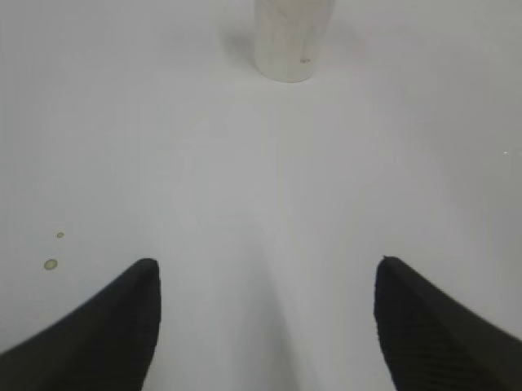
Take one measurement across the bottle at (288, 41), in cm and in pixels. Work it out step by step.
Real span ≈ 5.2 cm
Endpoints: (254, 41), (320, 41)
Apparent span = 320 - 254 = 66 px
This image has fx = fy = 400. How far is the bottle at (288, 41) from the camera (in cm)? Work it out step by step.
Depth = focal length · real span / apparent span = 400 · 5.2 / 66 = 31.5 cm
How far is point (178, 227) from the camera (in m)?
0.23
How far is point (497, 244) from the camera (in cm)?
24.1
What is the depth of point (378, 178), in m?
0.27
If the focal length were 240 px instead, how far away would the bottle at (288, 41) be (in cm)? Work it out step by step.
Depth = focal length · real span / apparent span = 240 · 5.2 / 66 = 18.9 cm
